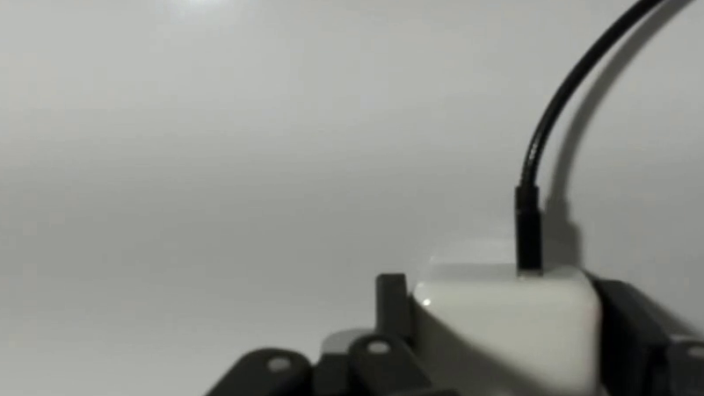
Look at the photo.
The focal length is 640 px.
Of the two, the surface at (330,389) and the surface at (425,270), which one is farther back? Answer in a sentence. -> The surface at (425,270), it's more distant.
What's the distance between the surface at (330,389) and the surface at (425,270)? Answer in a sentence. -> The distance is about 68 millimetres.
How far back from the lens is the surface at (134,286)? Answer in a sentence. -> The camera is 204 millimetres from the surface at (134,286).
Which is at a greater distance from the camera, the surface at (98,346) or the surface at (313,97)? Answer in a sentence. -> The surface at (98,346) is more distant.
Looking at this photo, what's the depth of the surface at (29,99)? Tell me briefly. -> Approximately 205 millimetres.
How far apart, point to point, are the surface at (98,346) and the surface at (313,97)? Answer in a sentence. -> I get 107 millimetres.
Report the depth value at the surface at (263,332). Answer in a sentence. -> The camera is 195 millimetres from the surface at (263,332).
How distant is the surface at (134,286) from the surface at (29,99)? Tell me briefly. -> Estimated: 65 millimetres.
